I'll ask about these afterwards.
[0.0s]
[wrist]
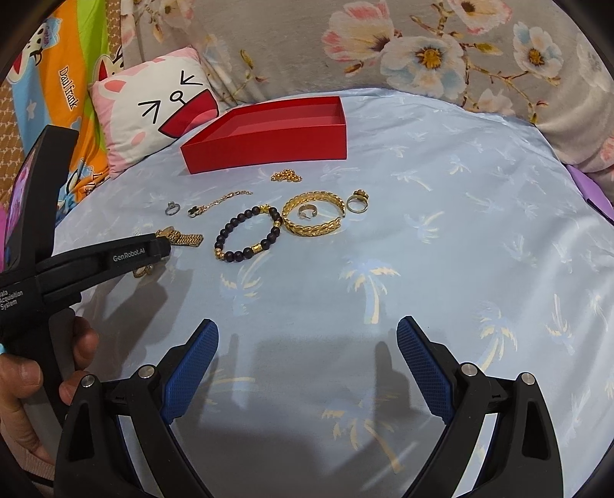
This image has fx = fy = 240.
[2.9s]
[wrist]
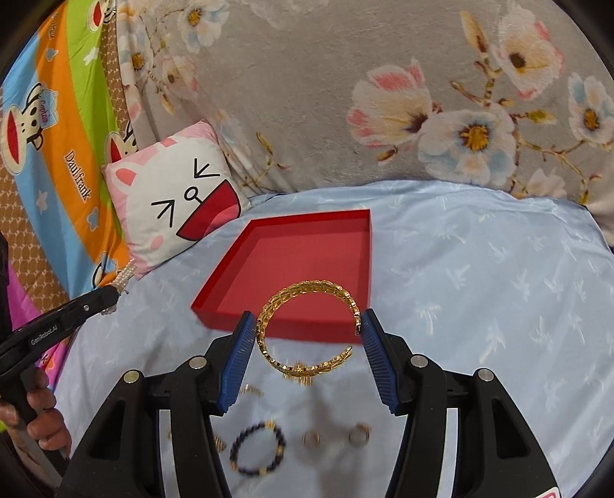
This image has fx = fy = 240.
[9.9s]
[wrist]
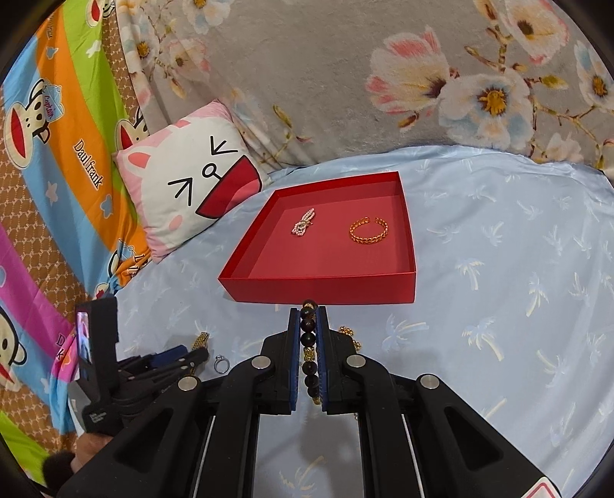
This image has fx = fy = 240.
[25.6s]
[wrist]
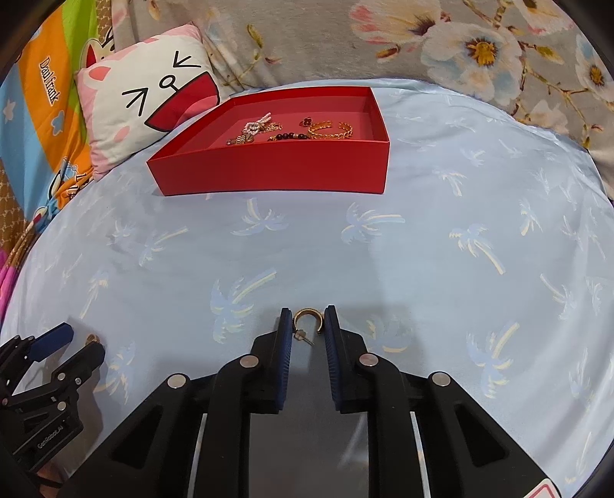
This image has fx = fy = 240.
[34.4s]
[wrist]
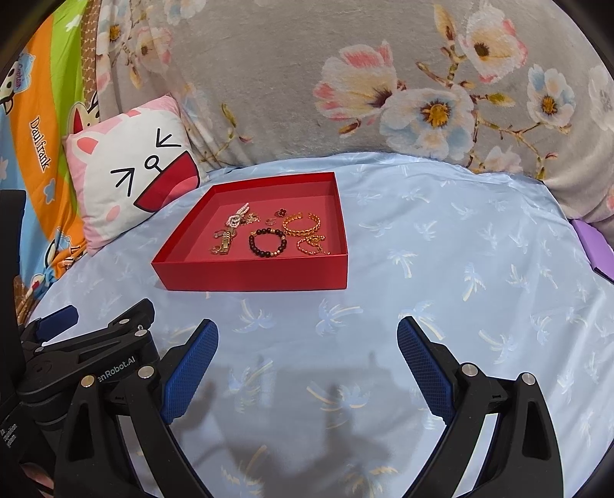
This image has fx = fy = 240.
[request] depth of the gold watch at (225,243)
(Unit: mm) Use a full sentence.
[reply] Measured from the camera, the gold watch at (225,243) is 343 mm away.
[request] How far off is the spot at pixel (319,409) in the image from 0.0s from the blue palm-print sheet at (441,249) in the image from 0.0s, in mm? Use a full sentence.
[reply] Measured in 3D, the distance from the blue palm-print sheet at (441,249) in the image from 0.0s to the spot at pixel (319,409) in the image from 0.0s is 149 mm.
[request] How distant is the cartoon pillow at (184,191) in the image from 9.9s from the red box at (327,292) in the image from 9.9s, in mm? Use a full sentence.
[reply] The vector from the red box at (327,292) in the image from 9.9s to the cartoon pillow at (184,191) in the image from 9.9s has a length of 426 mm.
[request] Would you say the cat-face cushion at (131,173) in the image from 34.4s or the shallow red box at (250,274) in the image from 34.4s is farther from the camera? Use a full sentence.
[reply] When the cat-face cushion at (131,173) in the image from 34.4s and the shallow red box at (250,274) in the image from 34.4s are compared by camera distance, the farther is the cat-face cushion.
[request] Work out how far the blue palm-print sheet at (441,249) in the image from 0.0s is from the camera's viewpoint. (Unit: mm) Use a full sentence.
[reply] The distance between the lens and the blue palm-print sheet at (441,249) in the image from 0.0s is 172 mm.
